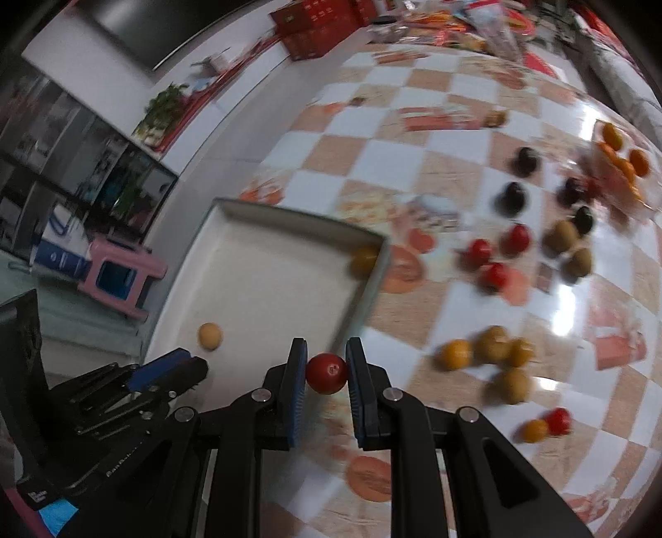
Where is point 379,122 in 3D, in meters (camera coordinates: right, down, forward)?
(0.066, -0.194, 0.260)

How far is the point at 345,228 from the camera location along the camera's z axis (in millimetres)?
199

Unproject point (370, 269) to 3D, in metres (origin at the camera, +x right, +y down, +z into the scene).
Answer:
(0.035, -0.011, 0.195)

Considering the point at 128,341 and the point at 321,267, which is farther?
the point at 128,341

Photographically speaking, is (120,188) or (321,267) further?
(120,188)

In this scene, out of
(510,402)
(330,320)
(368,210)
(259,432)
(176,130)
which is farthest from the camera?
(176,130)

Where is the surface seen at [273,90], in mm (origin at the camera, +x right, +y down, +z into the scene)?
(-373, -1397, 1435)

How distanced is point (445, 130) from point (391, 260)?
0.568 feet

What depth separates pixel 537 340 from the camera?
0.466 ft

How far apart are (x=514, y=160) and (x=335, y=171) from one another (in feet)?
0.649

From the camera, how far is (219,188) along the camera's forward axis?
1253mm

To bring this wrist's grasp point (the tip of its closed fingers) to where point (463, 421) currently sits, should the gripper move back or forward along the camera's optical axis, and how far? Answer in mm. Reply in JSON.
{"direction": "back", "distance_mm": 72}

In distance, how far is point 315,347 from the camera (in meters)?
0.204

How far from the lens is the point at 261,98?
4.745 ft

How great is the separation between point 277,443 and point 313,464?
0.515 feet

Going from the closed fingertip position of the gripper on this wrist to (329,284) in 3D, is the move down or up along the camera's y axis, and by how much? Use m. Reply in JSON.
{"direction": "up", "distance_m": 0.035}

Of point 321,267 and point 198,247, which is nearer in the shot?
point 321,267

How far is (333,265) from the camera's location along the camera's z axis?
222mm

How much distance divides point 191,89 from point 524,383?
2148 mm

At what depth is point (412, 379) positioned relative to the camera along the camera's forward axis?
173 millimetres

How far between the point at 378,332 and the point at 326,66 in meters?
1.960

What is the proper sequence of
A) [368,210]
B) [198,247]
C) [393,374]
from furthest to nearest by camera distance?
[198,247]
[368,210]
[393,374]

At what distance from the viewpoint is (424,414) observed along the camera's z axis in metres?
0.063

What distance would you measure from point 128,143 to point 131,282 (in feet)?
2.784

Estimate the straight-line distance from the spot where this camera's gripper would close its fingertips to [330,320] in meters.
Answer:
0.078

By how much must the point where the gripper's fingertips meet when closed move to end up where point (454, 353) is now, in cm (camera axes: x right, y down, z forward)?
(8.7, 1.1, 2.3)

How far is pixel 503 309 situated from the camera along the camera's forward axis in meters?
0.161
